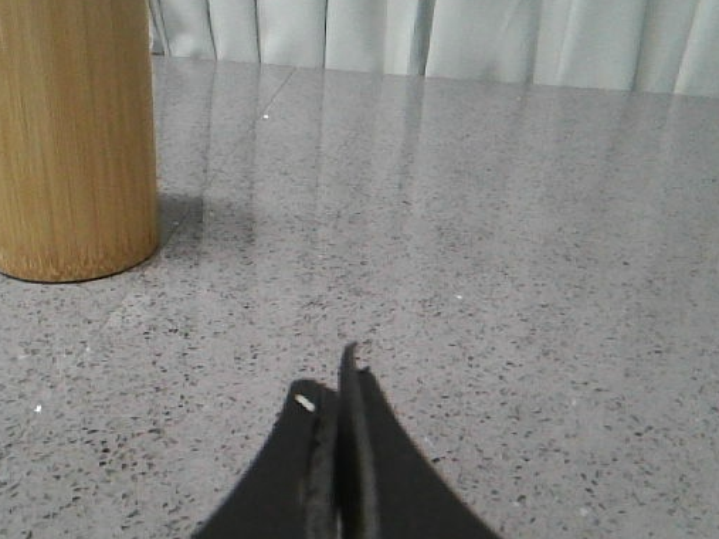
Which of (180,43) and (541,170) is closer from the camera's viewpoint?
(541,170)

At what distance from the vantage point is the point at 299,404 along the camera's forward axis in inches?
4.02

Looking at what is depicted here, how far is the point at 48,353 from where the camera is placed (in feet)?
0.86

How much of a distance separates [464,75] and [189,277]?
0.50m

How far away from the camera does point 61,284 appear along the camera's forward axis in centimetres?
31.0

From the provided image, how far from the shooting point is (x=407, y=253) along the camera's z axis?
0.36 meters

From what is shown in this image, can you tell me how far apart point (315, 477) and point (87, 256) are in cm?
25.4

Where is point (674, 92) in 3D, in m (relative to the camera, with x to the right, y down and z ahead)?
(0.325, -0.183, 0.740)

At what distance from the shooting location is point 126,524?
19.8 centimetres

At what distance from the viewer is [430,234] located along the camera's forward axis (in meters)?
0.39

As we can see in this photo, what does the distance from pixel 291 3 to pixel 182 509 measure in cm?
62.4

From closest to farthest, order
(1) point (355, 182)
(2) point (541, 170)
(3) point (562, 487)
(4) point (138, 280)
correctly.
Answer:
(3) point (562, 487)
(4) point (138, 280)
(1) point (355, 182)
(2) point (541, 170)

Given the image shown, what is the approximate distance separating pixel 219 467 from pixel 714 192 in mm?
399

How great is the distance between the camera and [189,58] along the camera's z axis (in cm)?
74.8

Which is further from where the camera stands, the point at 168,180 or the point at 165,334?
the point at 168,180

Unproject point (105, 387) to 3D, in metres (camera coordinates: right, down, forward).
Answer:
(-0.091, 0.042, 0.249)

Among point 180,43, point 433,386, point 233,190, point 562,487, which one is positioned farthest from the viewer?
point 180,43

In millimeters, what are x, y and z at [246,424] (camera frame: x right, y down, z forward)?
(-39, 53, 238)

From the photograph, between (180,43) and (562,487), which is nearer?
(562,487)

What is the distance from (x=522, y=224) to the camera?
40.8cm

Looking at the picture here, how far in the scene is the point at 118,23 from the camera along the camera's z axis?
0.28 meters

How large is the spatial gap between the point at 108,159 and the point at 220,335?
9.1 centimetres

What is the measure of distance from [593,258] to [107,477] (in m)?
0.27
